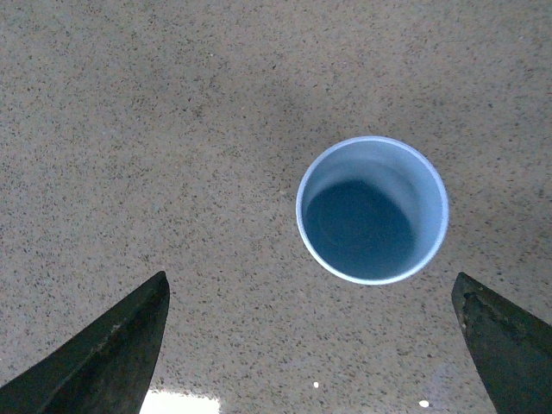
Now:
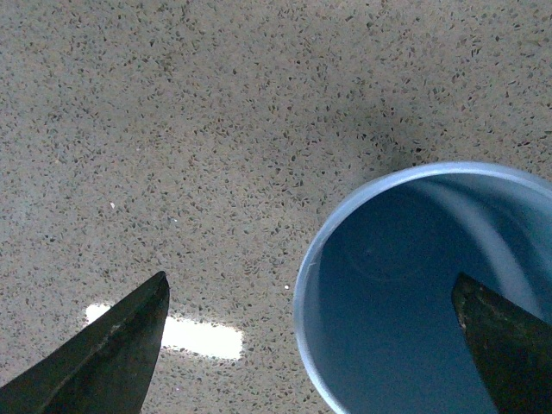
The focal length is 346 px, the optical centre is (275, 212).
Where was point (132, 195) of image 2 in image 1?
[170, 199]
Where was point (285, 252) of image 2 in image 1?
[279, 233]
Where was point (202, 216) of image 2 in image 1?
[221, 211]
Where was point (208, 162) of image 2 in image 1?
[226, 174]
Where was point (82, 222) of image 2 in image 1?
[130, 220]
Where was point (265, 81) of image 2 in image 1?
[264, 122]
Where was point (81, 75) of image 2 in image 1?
[138, 119]
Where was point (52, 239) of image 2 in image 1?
[105, 234]
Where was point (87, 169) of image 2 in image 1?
[137, 182]
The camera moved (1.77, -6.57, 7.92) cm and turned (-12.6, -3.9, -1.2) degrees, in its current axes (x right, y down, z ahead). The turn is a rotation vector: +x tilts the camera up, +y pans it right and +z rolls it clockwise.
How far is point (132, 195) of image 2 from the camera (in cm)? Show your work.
In image 1: (170, 199)
Lens distortion: small
Corrected for the turn = (170, 199) rotated by (12.6, 3.9, 1.2) degrees = (193, 120)
Disparity in y = 120 - 195 = -75 px
Pixels from centre = 120 - 212 = -92 px
Depth = (focal length * move down - pixels from centre * move ahead) / disparity = (346 * (-6.57) - (-92) * 7.92) / (-75) = (-2273.22 - (-728.64)) / (-75) = -1544.58 / (-75) = 20.6 cm
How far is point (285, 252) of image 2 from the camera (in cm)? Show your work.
In image 1: (279, 233)
Lens distortion: small
Corrected for the turn = (279, 233) rotated by (12.6, 3.9, 1.2) degrees = (303, 157)
Disparity in y = 157 - 252 = -95 px
Pixels from centre = 157 - 212 = -55 px
Depth = (focal length * move down - pixels from centre * move ahead) / disparity = (346 * (-6.57) - (-55) * 7.92) / (-95) = (-2273.22 - (-435.6)) / (-95) = -1837.62 / (-95) = 19.3 cm
